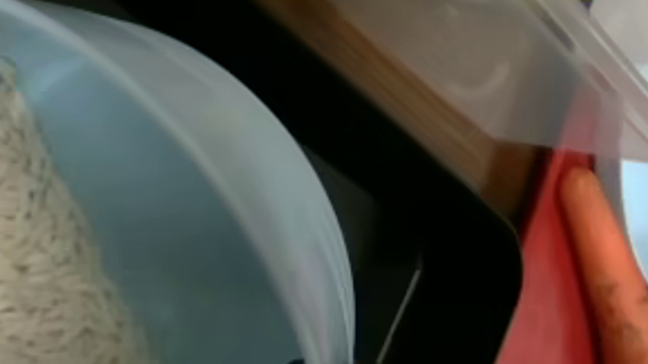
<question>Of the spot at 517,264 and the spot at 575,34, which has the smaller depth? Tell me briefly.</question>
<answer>Going with the spot at 575,34.</answer>
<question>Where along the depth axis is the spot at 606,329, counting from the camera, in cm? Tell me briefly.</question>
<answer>Around 35.5 cm.</answer>
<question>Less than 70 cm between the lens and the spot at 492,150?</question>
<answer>Yes</answer>
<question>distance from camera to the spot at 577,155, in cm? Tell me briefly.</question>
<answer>The camera is 34.7 cm from the spot at 577,155.</answer>
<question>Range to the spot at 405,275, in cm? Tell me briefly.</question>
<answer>It's roughly 28.3 cm from the lens.</answer>
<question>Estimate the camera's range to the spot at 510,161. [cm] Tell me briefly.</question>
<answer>Approximately 32.1 cm.</answer>
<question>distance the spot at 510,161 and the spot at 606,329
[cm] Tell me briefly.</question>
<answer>Close to 10.3 cm.</answer>
